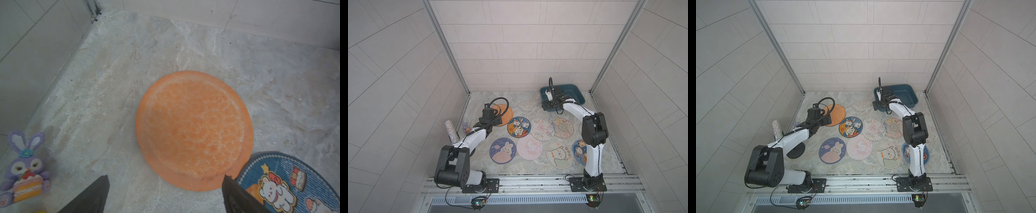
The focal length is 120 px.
Q1. Please tell me the depth of the spot at pixel x=302, y=75 as seen from the camera. [millimeters] Roughly is fine.
A1. Maybe 262 mm.

Q2. Please tell me the depth of the plain orange coaster at x=193, y=129 as seen from the camera. [millimeters] Roughly is fine.
A2. Maybe 204 mm.

Q3. Please tell me the depth of the spot at pixel x=207, y=16 as seen from the camera. [millimeters] Roughly is fine.
A3. Maybe 316 mm.

Q4. Please tell me the depth of the spot at pixel x=275, y=42 as seen from the camera. [millimeters] Roughly is fine.
A4. Maybe 302 mm.

Q5. Please tell me the depth of the spot at pixel x=66, y=103 as seen from the camera. [millimeters] Roughly is fine.
A5. Maybe 221 mm.

Q6. Please tell me the depth of the spot at pixel x=245, y=28 as seen from the camera. [millimeters] Roughly is fine.
A6. Maybe 325 mm.

Q7. Quick sanity check: the spot at pixel x=114, y=140 more than 100 mm out from the camera? Reply YES or NO.
A7. YES

Q8. What distance separates the spot at pixel x=239, y=115 from the camera (millimeters)? Roughly is fine.
A8. That's 217 mm.

